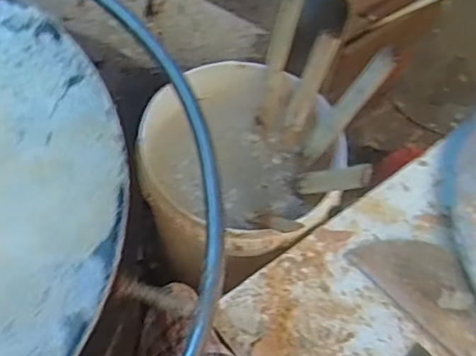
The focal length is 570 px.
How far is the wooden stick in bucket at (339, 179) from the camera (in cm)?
75.0
